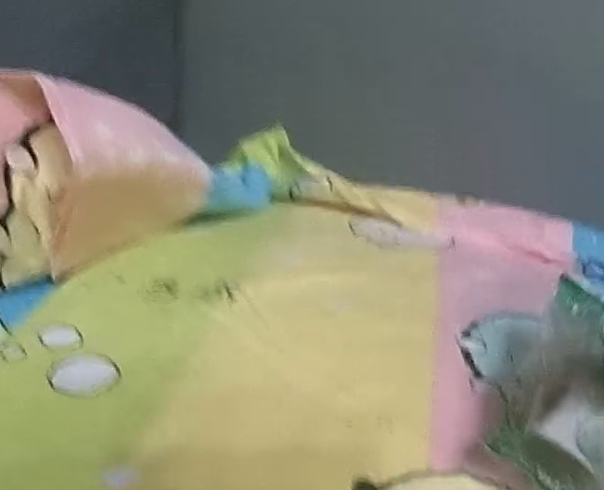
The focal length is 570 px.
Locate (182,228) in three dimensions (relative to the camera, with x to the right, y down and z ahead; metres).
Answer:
(-0.089, -0.014, 0.427)

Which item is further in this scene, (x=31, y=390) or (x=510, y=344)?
(x=510, y=344)

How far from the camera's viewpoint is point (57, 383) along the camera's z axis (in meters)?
0.251

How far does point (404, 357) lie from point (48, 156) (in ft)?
0.780

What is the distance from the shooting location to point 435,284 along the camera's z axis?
36.8 centimetres

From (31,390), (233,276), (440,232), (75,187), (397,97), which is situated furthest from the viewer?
(397,97)

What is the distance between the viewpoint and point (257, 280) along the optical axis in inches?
13.64

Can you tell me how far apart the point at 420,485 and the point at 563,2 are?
442 millimetres

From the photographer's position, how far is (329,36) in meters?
0.498

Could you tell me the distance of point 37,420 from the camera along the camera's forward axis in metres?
0.225

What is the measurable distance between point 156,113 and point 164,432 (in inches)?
11.59

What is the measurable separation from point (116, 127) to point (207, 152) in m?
0.219

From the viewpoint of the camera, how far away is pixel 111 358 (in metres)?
0.270

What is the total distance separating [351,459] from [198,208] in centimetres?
25.5

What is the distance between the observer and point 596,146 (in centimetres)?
46.8

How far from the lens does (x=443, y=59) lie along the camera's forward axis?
1.584ft

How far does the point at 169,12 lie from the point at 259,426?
0.357 meters

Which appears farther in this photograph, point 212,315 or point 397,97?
point 397,97

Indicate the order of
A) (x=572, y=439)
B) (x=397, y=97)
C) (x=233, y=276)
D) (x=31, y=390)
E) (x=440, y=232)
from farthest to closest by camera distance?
(x=397, y=97) > (x=440, y=232) > (x=233, y=276) > (x=31, y=390) > (x=572, y=439)

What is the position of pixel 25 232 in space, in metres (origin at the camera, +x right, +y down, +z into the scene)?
(-0.165, -0.014, 0.320)

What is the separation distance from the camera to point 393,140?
1.670ft

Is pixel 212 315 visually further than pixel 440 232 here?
No

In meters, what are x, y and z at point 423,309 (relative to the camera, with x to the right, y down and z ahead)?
(0.073, 0.036, 0.336)
